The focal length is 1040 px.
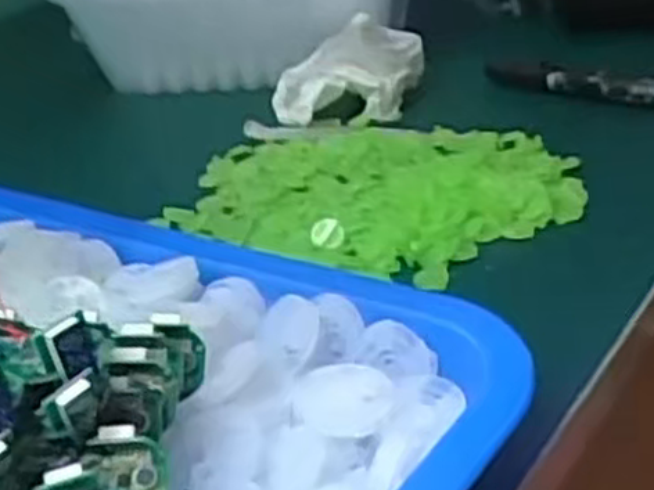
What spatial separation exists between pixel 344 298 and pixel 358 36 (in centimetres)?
21.7

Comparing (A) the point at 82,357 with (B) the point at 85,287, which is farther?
(B) the point at 85,287

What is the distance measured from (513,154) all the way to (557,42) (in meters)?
0.193

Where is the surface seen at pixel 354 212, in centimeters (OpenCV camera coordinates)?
(1.2, -1.4, 44.3)

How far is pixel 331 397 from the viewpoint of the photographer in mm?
312

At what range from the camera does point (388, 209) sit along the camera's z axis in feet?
1.410

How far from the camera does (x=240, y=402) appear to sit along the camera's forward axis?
31.3 cm

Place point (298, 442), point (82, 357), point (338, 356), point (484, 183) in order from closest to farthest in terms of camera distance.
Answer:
point (82, 357), point (298, 442), point (338, 356), point (484, 183)

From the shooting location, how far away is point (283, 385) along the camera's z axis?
32.1cm

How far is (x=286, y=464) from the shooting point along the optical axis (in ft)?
0.965

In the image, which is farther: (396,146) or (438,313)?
(396,146)

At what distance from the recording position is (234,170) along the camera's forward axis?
1.630 feet

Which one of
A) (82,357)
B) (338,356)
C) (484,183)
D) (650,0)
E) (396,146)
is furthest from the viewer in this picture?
(650,0)

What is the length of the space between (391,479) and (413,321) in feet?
0.191

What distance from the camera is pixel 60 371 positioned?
0.859 feet

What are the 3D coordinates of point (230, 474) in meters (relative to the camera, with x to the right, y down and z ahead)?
(-0.027, 0.064, 0.293)

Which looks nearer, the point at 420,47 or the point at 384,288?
the point at 384,288

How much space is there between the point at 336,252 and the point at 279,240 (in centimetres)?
2.6

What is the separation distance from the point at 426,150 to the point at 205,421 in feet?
0.718

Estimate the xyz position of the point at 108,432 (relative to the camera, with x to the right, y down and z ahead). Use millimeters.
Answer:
(-55, 47, 268)

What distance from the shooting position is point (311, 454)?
296mm

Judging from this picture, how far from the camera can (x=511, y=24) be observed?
618mm

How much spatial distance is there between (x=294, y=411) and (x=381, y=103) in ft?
0.803
